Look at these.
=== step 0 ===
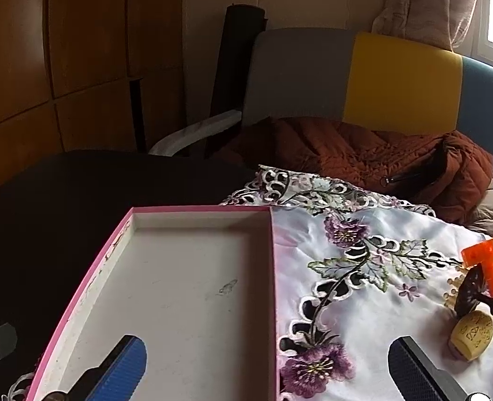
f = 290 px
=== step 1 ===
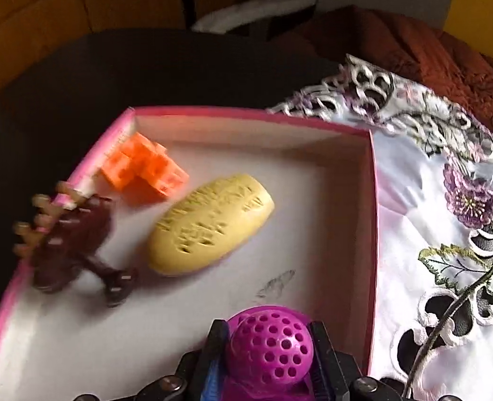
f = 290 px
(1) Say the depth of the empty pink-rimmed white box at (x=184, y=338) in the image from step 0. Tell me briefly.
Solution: 22.8 centimeters.
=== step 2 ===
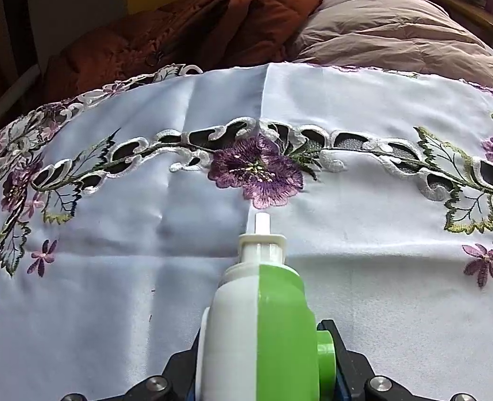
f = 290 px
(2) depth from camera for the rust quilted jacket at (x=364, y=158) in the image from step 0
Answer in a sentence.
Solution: The camera is 70.4 centimeters from the rust quilted jacket at (x=364, y=158) in the image from step 0.
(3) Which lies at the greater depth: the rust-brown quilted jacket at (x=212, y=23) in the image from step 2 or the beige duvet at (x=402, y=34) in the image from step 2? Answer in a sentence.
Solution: The rust-brown quilted jacket, it's more distant.
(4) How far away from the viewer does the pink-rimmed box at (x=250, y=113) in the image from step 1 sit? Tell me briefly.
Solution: About 20.3 centimeters from the camera.
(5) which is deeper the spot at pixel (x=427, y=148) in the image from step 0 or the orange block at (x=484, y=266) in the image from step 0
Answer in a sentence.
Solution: The spot at pixel (x=427, y=148) in the image from step 0 is farther.
